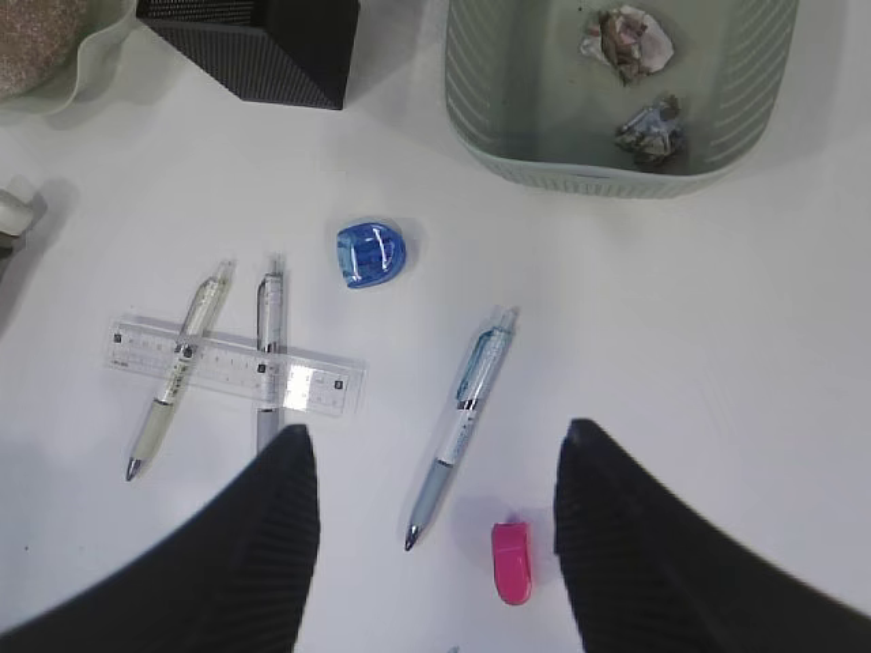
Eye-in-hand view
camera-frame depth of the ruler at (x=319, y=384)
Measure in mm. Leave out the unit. 412
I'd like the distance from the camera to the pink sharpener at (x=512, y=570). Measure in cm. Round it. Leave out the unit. 35
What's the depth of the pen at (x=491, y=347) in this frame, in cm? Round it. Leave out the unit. 39
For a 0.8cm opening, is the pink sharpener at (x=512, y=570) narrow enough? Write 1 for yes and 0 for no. 0
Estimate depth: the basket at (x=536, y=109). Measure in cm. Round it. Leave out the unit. 40
